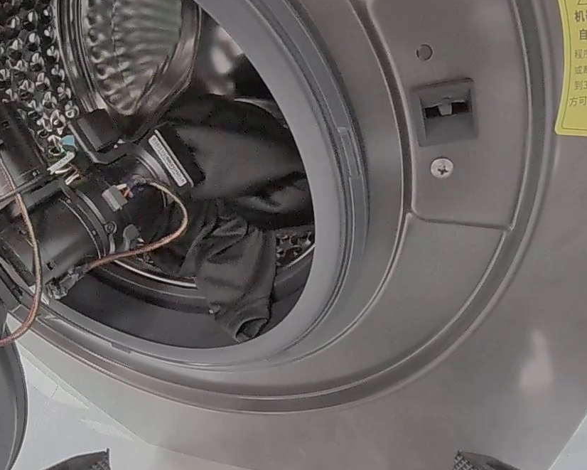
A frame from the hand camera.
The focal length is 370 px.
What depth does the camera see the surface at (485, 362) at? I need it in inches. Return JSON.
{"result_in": 8}

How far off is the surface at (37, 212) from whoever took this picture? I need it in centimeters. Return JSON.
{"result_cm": 20}

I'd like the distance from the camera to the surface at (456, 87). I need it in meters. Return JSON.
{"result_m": 0.11}

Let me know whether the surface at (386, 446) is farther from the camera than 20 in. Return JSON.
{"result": false}

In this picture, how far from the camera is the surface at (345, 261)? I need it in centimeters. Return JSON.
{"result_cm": 17}

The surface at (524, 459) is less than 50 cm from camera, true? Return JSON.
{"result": true}

